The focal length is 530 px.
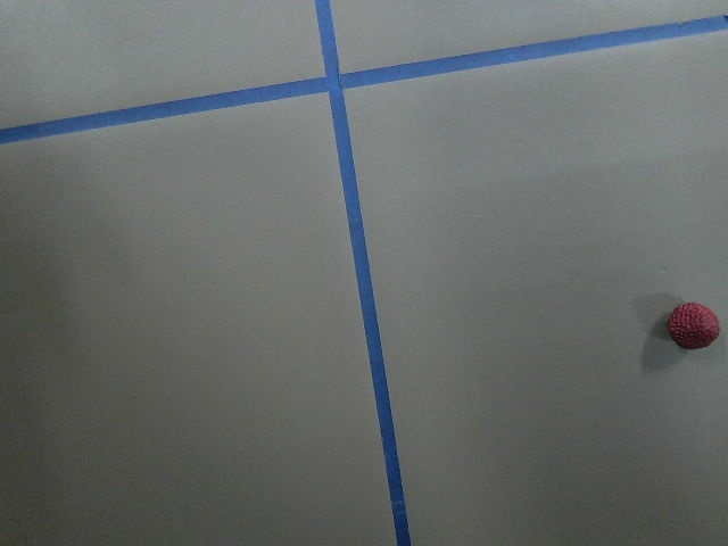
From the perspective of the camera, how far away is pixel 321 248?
367mm

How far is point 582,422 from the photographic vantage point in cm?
37.6

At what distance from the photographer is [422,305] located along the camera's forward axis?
0.370 meters

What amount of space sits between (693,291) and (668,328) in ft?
0.103

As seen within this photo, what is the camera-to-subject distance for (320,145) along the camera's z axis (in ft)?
1.184

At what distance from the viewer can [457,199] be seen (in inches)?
14.31

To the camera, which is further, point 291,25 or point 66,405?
point 66,405

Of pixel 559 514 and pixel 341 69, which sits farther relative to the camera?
pixel 559 514

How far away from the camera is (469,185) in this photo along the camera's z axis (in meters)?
0.362

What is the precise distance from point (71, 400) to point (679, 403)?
1.421 feet

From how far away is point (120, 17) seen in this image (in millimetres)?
355

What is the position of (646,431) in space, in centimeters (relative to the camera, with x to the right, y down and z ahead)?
(20.1, 11.1, 37.6)

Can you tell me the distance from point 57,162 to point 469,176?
28.3 cm

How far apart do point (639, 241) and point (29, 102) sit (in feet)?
1.410

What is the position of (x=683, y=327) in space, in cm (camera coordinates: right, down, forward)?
(21.0, 3.4, 34.9)

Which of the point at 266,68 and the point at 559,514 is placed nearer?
the point at 266,68

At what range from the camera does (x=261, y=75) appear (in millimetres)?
357

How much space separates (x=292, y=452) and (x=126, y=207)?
0.681 ft

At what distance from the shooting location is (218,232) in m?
0.367

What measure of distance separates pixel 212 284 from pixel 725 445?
0.382m

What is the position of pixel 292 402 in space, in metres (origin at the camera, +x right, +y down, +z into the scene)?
(-0.051, 0.090, 0.376)
